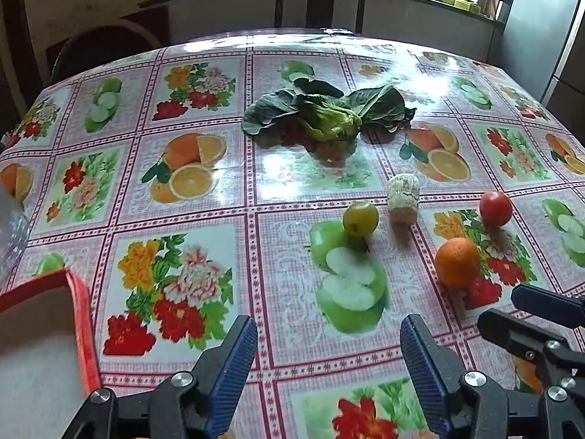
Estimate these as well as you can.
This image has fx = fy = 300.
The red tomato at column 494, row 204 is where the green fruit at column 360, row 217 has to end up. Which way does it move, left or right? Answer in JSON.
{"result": "right"}
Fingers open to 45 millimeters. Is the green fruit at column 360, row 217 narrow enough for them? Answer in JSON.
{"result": true}
